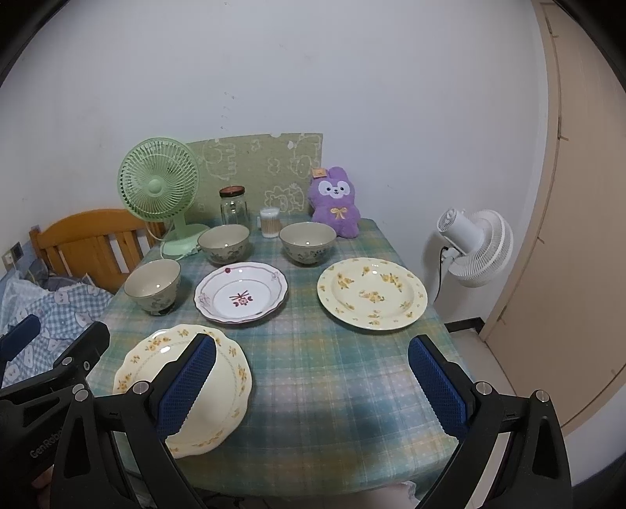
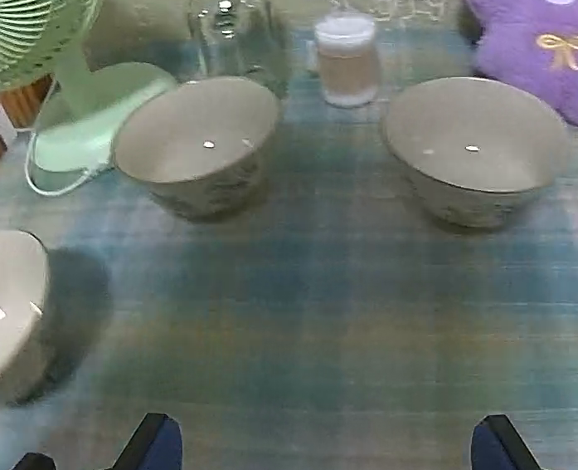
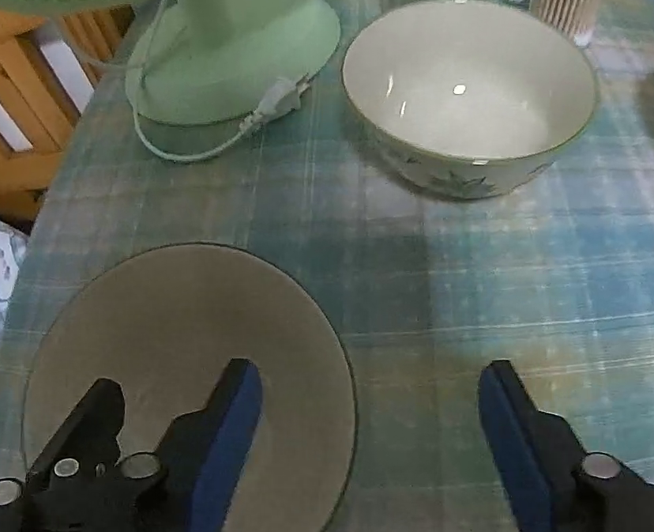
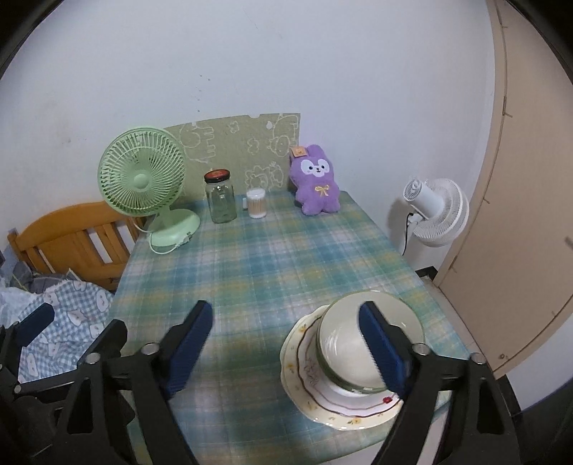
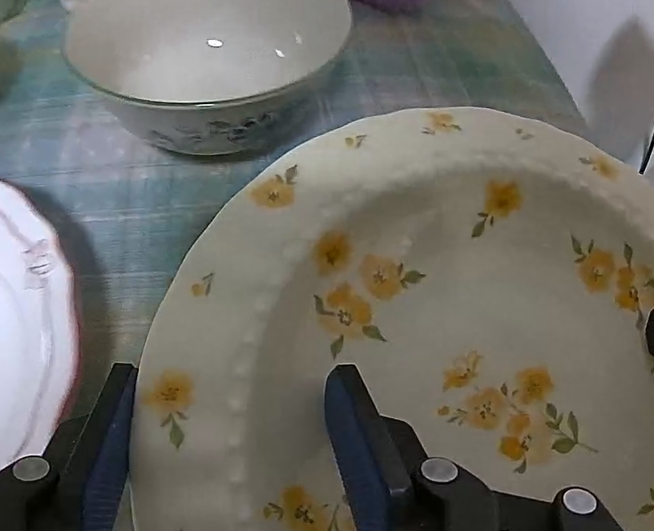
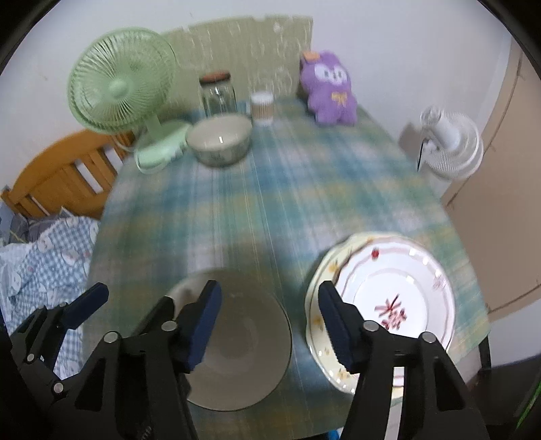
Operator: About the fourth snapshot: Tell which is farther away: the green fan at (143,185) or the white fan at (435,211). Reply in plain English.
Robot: It would be the white fan.
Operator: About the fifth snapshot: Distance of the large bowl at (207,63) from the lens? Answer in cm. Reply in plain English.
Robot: 23.0 centimeters or so.
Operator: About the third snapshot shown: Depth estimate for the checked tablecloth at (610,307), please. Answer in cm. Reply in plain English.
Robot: Maybe 21.3 centimeters.
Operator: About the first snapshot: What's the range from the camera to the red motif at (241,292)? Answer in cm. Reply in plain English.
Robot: Somewhere near 45.9 centimeters.
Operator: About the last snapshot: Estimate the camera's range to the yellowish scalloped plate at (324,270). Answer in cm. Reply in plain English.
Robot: Approximately 22.9 centimeters.
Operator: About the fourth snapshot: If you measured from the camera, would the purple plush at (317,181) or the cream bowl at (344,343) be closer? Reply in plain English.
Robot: Looks like the cream bowl.
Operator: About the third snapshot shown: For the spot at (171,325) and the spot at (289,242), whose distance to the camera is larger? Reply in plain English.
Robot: The spot at (289,242) is deeper.
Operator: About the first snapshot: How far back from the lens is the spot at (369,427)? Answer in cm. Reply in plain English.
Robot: Its depth is about 24.9 centimeters.
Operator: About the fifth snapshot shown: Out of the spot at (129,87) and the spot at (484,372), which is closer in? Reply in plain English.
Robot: It's the spot at (484,372).
